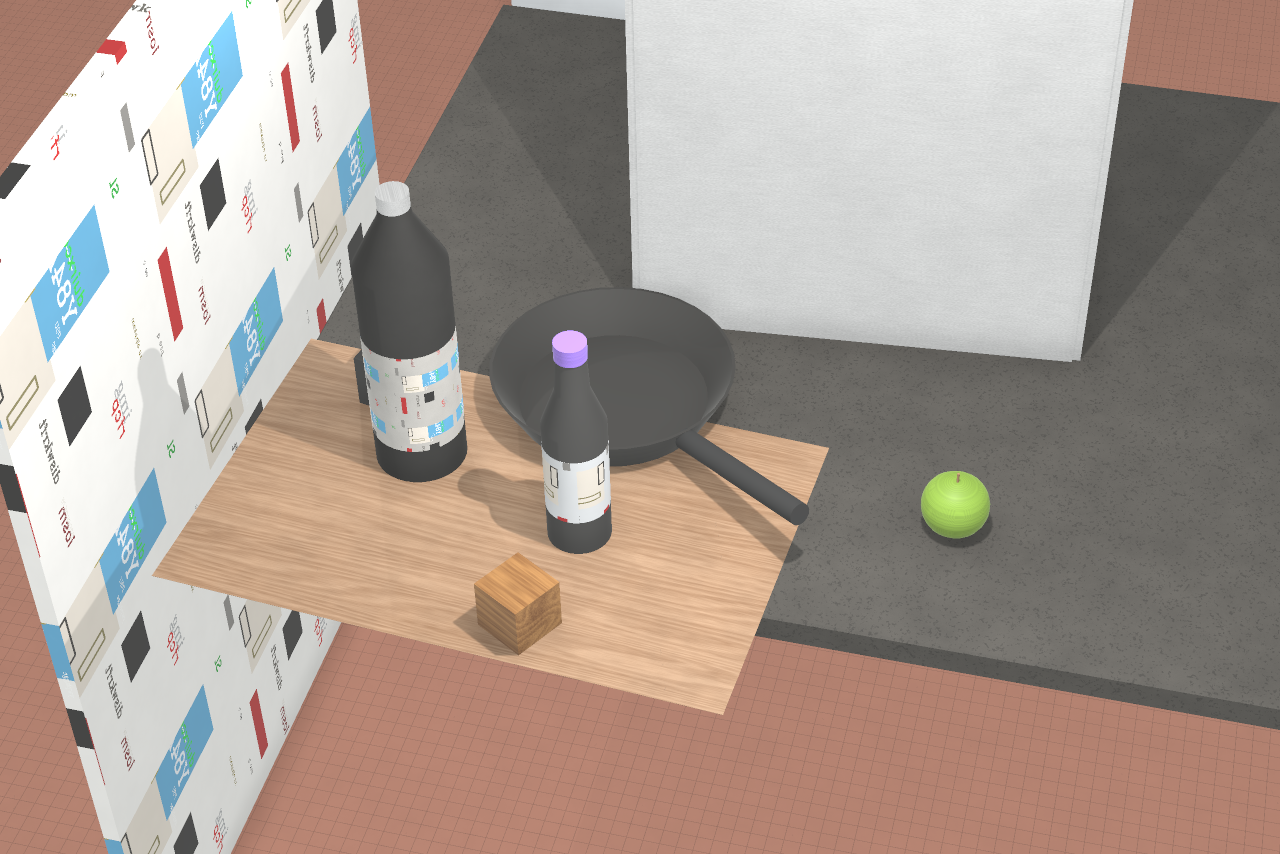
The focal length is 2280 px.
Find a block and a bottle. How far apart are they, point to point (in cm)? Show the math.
Block: at (518, 603), depth: about 197.9 cm
Bottle: at (409, 342), depth: about 205.1 cm
Difference in the image plane: about 25.1 cm
Depth difference = 205.1 - 197.9 = 7.2 cm
Total distance = sqrt(difference in the image plane^2 + depth difference^2) = sqrt(25.1^2 + 7.2^2) = 26.1 cm
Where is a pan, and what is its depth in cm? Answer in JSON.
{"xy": [635, 379], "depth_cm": 226.5}
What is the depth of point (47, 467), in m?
2.216
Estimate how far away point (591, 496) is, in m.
2.050
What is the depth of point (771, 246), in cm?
224.3
